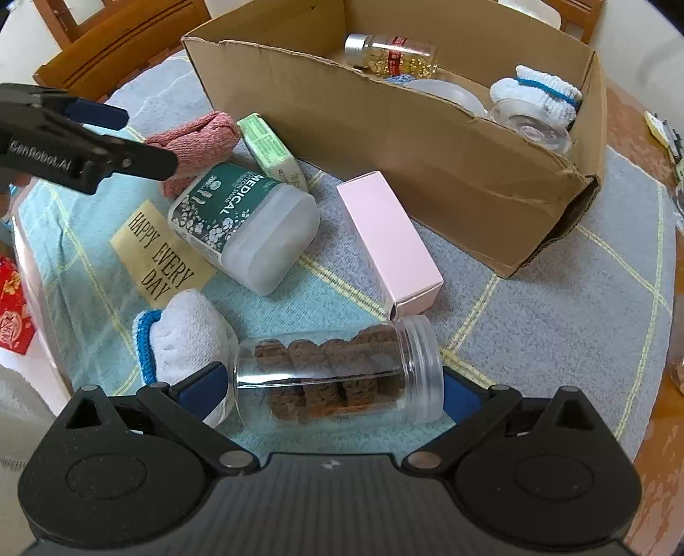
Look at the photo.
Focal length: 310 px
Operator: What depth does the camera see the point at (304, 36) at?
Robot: 0.256 m.
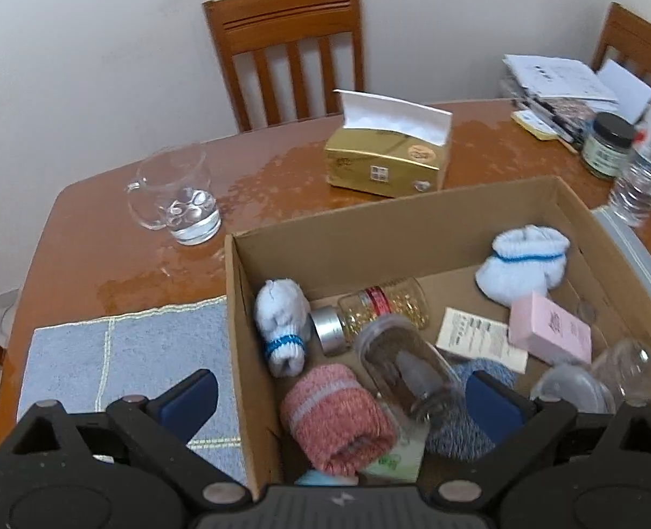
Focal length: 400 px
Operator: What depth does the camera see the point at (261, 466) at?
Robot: 0.196 m.
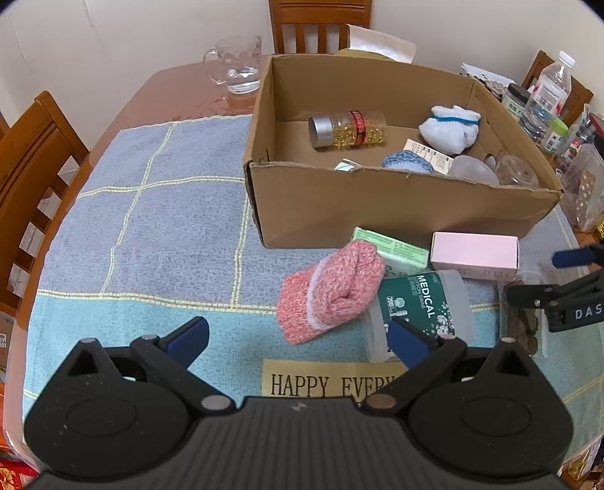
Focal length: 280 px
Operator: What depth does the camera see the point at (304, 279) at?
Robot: 0.203 m.
